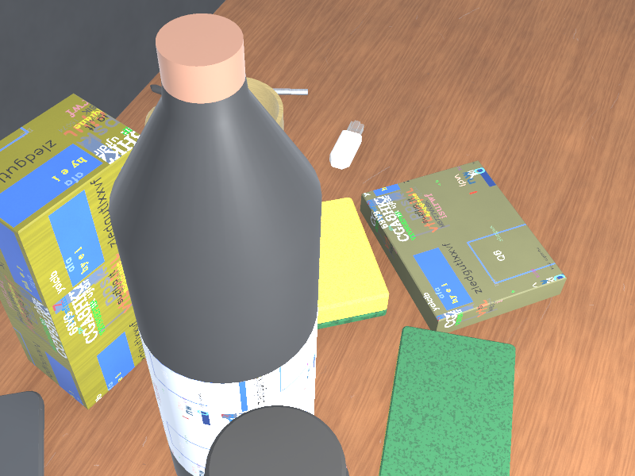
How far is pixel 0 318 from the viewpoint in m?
0.576

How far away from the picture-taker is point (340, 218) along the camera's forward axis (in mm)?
610

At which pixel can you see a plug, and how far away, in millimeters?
[347, 146], 681 millimeters

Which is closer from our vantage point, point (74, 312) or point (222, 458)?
point (222, 458)

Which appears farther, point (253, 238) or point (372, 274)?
point (372, 274)

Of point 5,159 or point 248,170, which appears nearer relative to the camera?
point 248,170

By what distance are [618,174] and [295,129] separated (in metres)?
0.275

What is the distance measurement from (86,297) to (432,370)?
0.217m

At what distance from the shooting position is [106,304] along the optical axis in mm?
488

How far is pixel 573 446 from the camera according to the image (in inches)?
20.57

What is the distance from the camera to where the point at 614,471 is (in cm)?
51.2

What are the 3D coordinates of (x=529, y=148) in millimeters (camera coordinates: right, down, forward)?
(182, -77, 701)

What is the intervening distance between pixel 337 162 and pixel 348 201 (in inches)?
2.43

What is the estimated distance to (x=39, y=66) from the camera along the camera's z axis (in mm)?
1138

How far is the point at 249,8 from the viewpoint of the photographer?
825 mm

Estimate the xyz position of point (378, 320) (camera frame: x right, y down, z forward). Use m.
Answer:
(0.043, 0.059, 0.582)

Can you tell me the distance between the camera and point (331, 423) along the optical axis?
52.9 centimetres

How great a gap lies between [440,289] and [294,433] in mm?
236
